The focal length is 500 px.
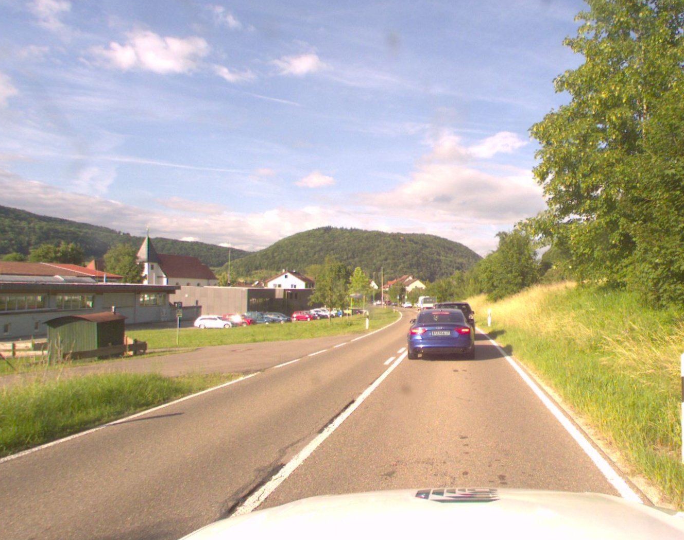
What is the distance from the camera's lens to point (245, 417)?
6989 millimetres

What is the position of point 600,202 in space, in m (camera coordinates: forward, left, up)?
(16.24, -9.11, 2.39)

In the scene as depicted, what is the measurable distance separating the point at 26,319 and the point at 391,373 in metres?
50.5

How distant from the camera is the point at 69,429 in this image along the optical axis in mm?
6816

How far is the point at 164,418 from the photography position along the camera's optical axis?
7.30 meters

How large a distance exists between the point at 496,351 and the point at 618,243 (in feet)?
27.6

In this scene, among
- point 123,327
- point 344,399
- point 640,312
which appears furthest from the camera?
point 123,327

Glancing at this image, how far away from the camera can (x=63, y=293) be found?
5897cm

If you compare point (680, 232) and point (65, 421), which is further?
point (680, 232)

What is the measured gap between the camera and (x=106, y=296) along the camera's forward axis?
6455 cm

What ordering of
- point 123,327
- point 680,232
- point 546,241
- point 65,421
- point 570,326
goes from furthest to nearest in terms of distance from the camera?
point 123,327 > point 546,241 > point 570,326 > point 680,232 > point 65,421

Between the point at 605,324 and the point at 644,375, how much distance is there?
750cm

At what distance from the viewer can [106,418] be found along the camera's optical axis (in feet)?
24.6

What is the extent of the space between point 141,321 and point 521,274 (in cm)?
4814

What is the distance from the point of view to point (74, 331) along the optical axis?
22.6 m

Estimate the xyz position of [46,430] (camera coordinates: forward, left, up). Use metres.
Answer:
(6.62, 3.31, -1.87)

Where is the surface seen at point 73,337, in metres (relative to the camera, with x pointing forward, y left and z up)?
(22.68, 10.26, -2.76)

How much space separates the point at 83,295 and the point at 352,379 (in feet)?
190

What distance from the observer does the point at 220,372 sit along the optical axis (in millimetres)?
12603

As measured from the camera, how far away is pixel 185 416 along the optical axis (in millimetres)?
7320

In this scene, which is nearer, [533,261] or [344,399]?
[344,399]

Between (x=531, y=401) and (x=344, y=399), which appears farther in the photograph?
(x=344, y=399)

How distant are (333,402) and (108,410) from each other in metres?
3.03
